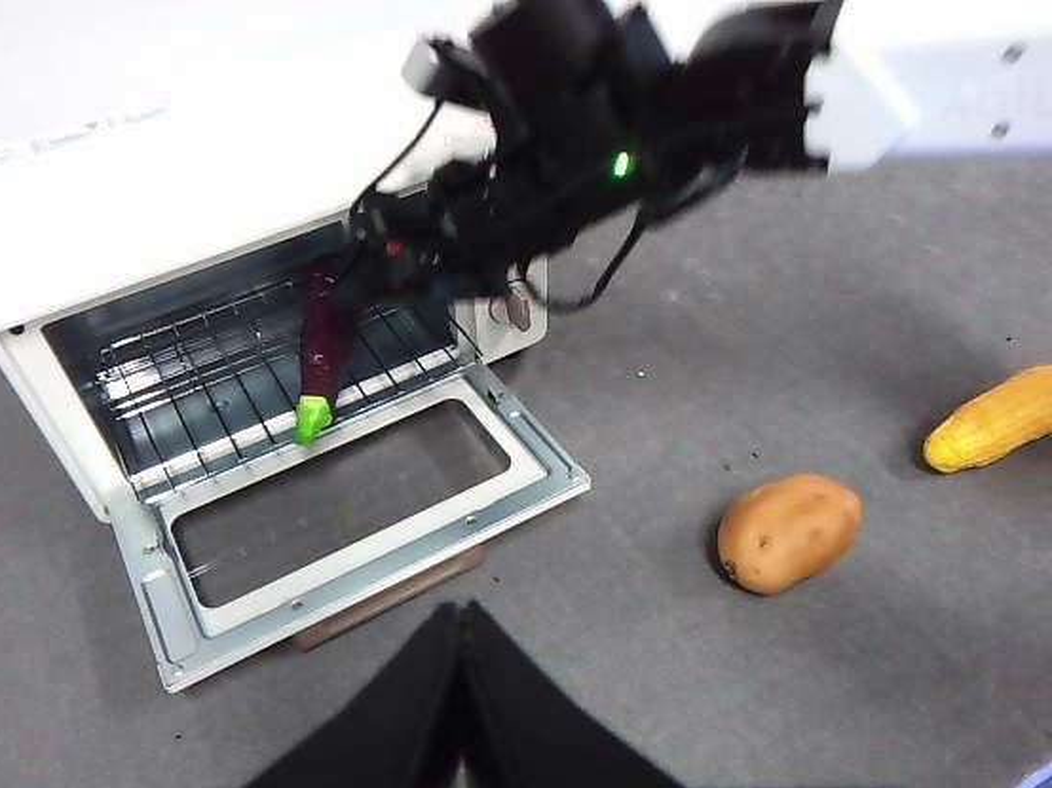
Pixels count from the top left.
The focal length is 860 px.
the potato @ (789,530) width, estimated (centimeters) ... 6
